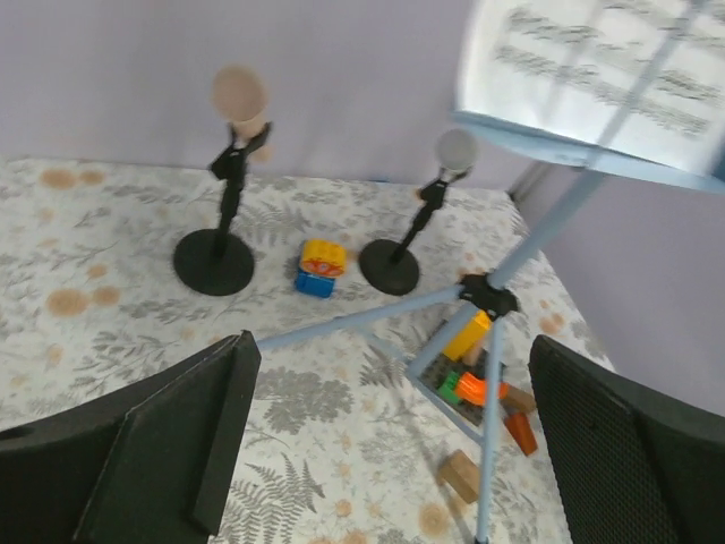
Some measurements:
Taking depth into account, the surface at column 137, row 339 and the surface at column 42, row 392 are 107 millimeters apart.
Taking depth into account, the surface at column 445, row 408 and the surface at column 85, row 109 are 624 millimeters apart.
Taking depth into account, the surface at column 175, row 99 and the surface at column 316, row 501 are 556 millimeters apart.
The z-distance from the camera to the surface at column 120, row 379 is 560 millimeters.
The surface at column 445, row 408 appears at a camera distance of 662 millimeters.
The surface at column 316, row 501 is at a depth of 553 millimeters.
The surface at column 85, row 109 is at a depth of 664 millimeters.
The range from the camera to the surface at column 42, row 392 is 523 millimeters.
